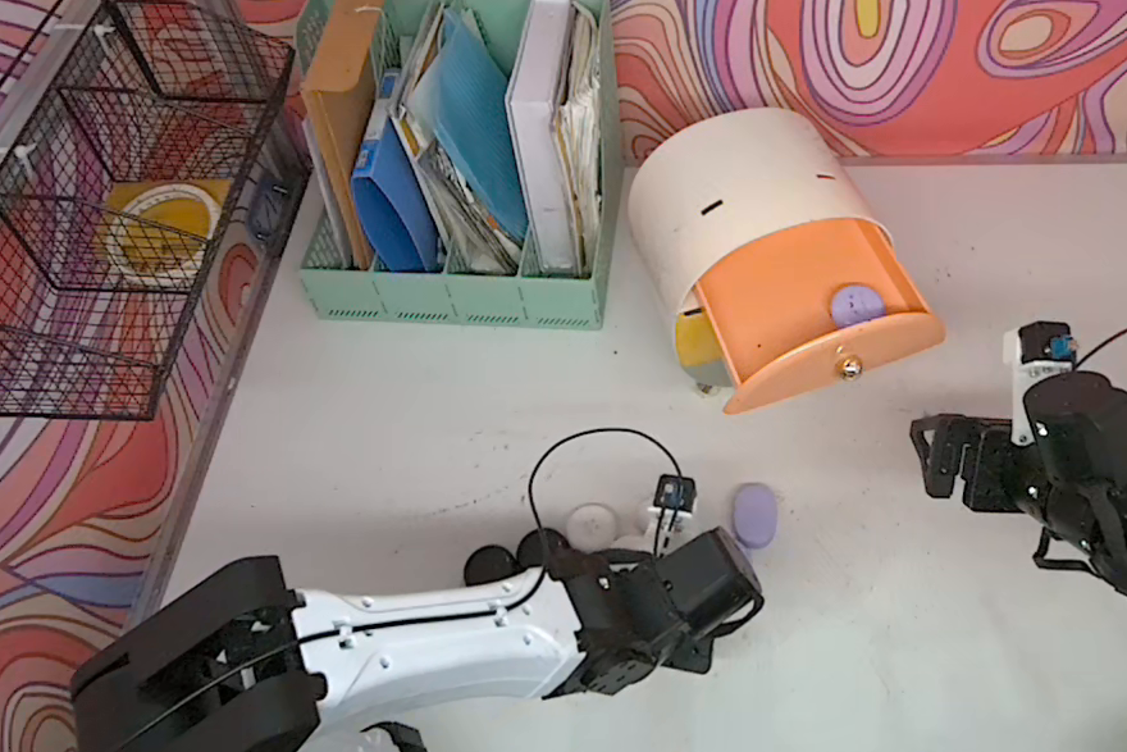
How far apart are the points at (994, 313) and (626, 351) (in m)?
0.424
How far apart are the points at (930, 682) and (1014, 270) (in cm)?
49.0
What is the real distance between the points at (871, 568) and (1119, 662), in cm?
22.8
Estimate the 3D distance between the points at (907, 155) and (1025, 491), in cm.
65.3
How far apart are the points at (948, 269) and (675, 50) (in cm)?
42.1
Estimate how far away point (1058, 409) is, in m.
0.601
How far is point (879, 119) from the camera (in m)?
1.218
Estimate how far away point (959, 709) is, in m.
0.824
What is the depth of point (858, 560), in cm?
89.8
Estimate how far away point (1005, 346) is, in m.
0.738
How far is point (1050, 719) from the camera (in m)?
0.820
